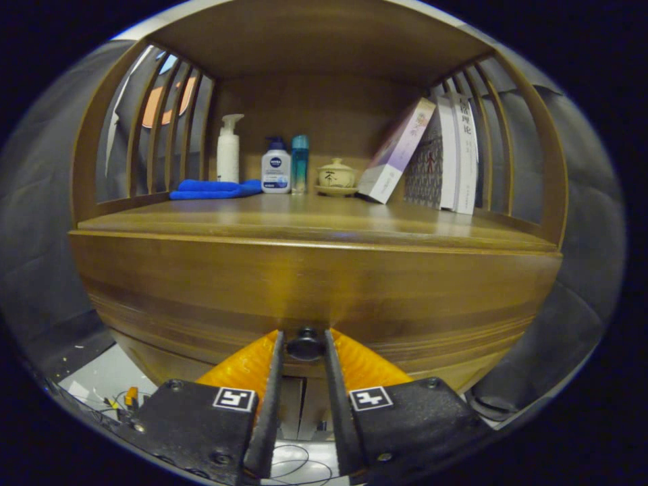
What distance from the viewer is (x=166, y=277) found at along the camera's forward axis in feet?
0.42

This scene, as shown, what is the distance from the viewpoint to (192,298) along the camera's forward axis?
0.13 meters

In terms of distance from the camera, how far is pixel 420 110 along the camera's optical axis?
26.7cm

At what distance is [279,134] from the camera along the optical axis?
0.42 meters

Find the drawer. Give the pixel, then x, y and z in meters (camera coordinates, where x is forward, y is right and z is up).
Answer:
(420, 304), at (0.135, 0.068, -0.048)

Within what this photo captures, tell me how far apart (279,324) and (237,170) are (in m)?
0.36

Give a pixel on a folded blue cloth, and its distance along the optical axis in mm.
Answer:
[214,190], 316 mm

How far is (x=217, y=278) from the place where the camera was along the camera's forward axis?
0.419ft

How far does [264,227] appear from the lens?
0.424ft

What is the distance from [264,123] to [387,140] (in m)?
0.27

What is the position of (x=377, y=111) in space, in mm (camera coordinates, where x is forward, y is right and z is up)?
(402, 133, 347)

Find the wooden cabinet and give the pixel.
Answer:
(204,283)

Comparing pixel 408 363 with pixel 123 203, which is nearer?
pixel 408 363

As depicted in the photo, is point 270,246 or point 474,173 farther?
point 474,173

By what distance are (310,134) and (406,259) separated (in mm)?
419

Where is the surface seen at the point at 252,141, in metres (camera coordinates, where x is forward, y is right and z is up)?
(0.422, -0.155, 0.266)

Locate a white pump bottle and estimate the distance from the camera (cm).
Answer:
(228,150), 35.4 cm

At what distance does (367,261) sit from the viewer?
0.13 metres

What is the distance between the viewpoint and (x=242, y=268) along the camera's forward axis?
0.413 feet

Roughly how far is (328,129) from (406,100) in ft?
0.74

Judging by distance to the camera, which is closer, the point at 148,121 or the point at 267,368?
the point at 267,368

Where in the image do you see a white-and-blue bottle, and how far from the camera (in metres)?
(276, 170), 0.410 metres

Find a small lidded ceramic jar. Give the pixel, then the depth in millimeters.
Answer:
[337,175], 379 millimeters
